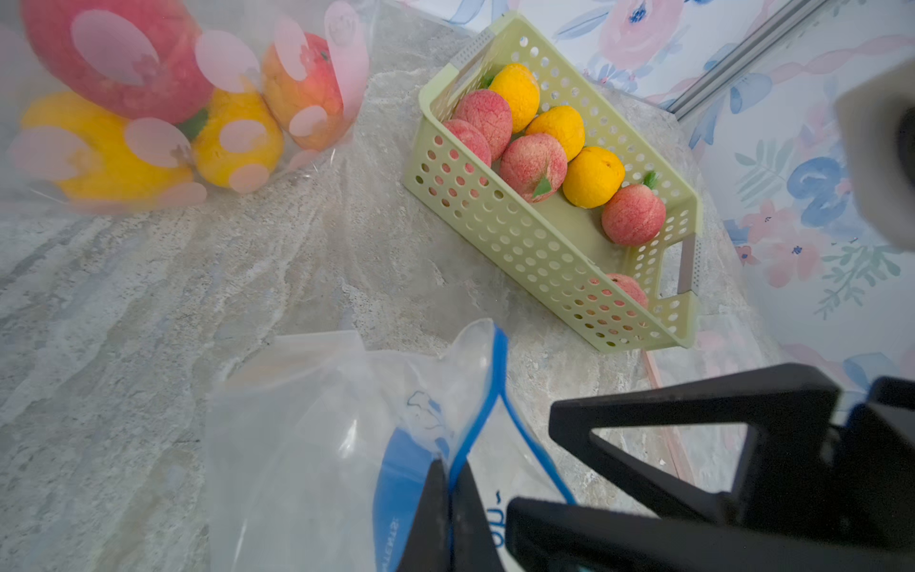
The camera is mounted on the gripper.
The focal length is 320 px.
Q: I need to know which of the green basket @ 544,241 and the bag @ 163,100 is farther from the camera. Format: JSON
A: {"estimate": "green basket"}
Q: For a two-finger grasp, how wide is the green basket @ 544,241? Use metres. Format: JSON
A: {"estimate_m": 0.298}
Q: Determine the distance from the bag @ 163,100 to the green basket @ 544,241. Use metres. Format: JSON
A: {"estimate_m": 0.242}
